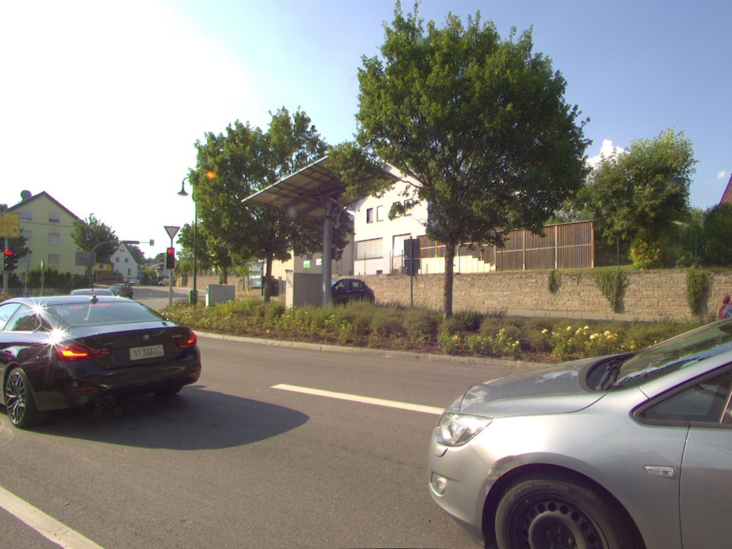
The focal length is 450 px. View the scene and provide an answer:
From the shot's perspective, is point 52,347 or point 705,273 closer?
point 52,347

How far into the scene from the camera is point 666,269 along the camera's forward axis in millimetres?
20339

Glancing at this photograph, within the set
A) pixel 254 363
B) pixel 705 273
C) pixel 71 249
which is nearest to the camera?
pixel 254 363

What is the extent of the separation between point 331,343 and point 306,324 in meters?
2.31

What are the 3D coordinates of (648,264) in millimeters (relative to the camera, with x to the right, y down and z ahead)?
(13408, -459, 20607)

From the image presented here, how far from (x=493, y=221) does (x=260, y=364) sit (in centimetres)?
611

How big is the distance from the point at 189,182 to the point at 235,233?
3.53 meters

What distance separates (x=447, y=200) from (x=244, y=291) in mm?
40125

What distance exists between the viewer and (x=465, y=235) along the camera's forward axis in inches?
454

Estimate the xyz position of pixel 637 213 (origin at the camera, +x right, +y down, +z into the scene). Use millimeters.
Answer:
(12423, -2669, 19939)

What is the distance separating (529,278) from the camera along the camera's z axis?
2403 cm

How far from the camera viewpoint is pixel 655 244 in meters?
20.4

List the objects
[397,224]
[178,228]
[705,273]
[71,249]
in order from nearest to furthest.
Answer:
[705,273], [178,228], [397,224], [71,249]

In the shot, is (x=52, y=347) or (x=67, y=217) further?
(x=67, y=217)

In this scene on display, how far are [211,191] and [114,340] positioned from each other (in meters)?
13.3

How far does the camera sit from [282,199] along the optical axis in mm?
15283

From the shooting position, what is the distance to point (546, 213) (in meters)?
10.6

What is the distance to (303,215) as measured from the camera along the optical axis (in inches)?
672

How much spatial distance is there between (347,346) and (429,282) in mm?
20033

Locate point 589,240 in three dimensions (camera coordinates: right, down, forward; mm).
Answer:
(12126, -1752, 23712)

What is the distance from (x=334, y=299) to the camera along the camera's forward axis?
17.3 metres

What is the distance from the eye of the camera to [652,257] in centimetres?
2053
